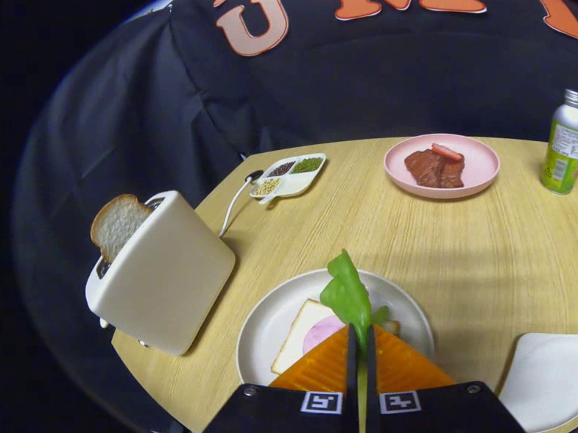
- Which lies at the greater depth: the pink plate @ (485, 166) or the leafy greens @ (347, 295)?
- the pink plate
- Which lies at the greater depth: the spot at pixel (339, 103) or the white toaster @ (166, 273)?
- the spot at pixel (339, 103)
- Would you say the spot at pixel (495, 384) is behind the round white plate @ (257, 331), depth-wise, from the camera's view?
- no
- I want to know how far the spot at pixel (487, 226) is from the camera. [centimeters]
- 23.8 centimeters
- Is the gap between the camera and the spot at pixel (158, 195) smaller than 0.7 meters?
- yes
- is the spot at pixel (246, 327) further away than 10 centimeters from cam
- yes
